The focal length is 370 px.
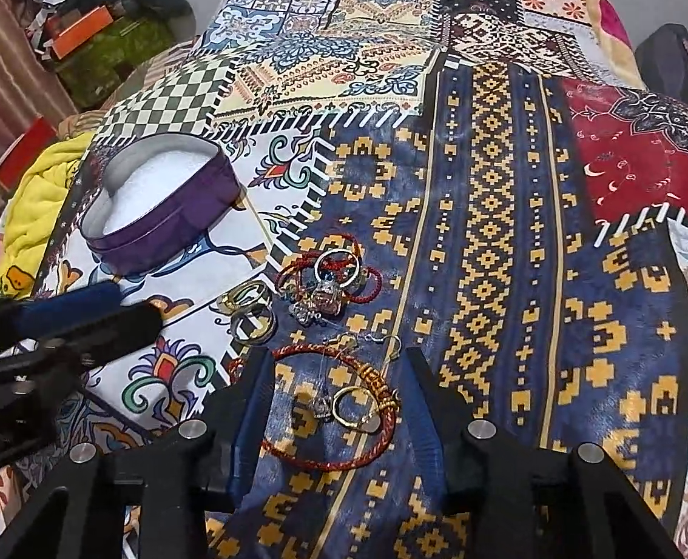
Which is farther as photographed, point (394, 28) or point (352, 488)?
point (394, 28)

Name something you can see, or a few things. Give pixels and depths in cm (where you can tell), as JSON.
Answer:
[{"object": "red cord bracelet", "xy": [329, 411]}, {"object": "patchwork bedspread", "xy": [526, 205], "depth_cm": 17.3}, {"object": "charm", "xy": [329, 288], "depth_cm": 16.7}]

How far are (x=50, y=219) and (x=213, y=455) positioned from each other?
1.740 ft

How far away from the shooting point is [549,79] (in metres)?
0.197

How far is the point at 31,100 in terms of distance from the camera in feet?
3.793

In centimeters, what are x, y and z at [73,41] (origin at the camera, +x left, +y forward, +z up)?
(110.6, 99.6, 97.1)

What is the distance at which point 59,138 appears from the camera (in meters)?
0.798

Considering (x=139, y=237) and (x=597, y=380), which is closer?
(x=597, y=380)

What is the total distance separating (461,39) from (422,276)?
17.75 inches

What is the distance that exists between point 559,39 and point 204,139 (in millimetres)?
548

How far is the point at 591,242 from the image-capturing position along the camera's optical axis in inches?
5.26

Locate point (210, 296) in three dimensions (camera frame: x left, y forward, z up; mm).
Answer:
(68, 182, -9)

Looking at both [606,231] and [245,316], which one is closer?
[606,231]

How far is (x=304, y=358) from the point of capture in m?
0.157

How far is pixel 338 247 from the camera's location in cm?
18.4

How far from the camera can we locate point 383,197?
205mm

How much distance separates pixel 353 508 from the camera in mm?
115

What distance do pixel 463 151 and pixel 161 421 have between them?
211mm
